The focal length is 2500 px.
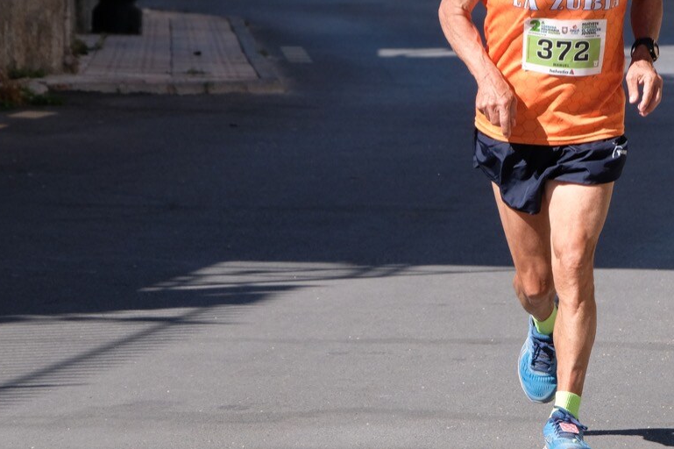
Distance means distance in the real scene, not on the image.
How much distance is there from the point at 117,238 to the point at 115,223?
407 mm

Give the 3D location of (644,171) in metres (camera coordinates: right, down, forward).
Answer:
(1.57, -0.27, 12.68)

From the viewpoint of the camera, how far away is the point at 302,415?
7.26 meters

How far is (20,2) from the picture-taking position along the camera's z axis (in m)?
16.5

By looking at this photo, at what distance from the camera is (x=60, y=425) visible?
7.14m

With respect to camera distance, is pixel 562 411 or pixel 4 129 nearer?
pixel 562 411

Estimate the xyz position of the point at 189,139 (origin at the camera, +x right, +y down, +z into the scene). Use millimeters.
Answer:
(-808, -466, 13794)

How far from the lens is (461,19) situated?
6.85 m

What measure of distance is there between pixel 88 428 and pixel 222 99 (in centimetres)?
876

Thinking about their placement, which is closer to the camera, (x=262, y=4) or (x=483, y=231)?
(x=483, y=231)

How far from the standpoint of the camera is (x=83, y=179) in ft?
40.2

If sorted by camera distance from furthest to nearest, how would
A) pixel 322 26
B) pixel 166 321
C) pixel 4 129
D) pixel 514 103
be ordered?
1. pixel 322 26
2. pixel 4 129
3. pixel 166 321
4. pixel 514 103

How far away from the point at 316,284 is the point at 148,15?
12.4 metres

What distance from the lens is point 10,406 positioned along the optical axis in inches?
291

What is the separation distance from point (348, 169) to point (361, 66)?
5629 millimetres

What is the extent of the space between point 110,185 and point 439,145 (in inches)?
91.1

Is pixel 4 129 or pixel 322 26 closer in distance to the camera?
pixel 4 129

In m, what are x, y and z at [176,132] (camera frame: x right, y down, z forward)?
(-0.90, -0.52, 14.10)

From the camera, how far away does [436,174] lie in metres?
12.5

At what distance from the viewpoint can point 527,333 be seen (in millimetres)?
8341

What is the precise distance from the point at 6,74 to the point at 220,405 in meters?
9.11

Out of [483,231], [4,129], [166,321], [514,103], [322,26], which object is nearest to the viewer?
[514,103]

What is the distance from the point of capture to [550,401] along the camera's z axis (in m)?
7.02
